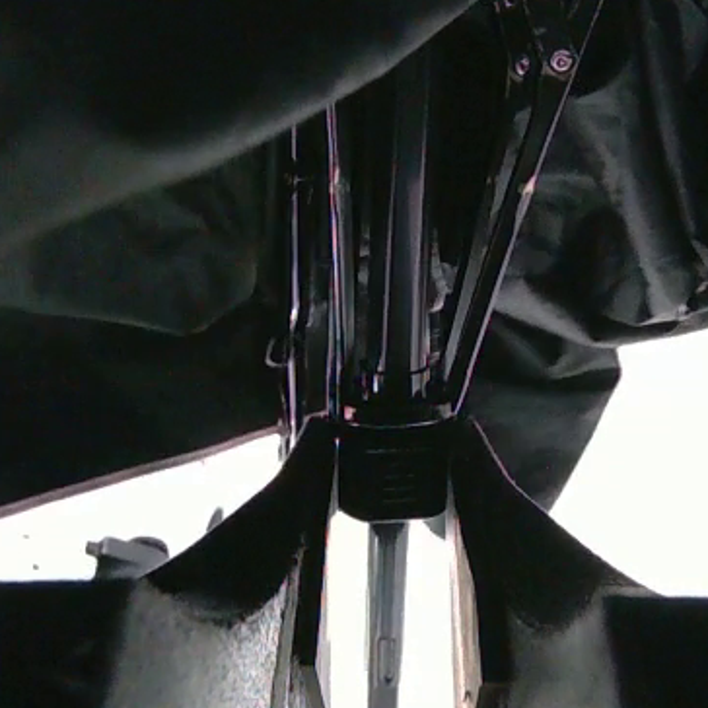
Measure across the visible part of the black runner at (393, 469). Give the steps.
Real size ≈ 1.5 cm
Opposite edges: (391, 430), (397, 519)
Apparent size = √((397 - 391)² + (519 - 430)²) = 89 px
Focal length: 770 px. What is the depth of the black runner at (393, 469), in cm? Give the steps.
Distance = focal length × real size / apparent size = 770 × 1.5 / 89 = 13.0 cm
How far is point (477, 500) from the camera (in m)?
0.104
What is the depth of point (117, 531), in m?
0.525
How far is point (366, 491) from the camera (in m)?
0.125
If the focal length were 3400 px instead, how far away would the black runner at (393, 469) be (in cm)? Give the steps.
Distance = focal length × real size / apparent size = 3400 × 1.5 / 89 = 57.3 cm
